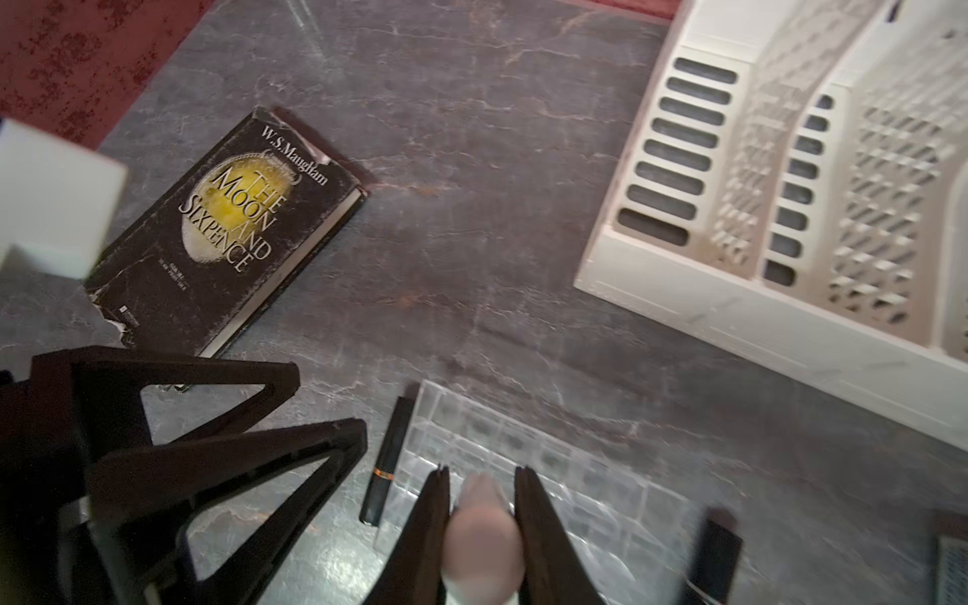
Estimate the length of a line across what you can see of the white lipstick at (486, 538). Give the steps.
Actual size ≈ 1.6 cm
Endpoints: (443, 538), (521, 538)
Size in pixels = 521 − 443 = 78 px
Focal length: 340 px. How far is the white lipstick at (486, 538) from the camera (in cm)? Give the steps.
Depth = focal length × actual size / size in pixels = 340 × 1.6 / 78 = 7.0 cm
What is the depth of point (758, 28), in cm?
29.0
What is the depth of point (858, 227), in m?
0.234
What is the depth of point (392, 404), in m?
0.262
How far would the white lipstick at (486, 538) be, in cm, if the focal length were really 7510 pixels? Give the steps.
Depth = focal length × actual size / size in pixels = 7510 × 1.6 / 78 = 154.1 cm
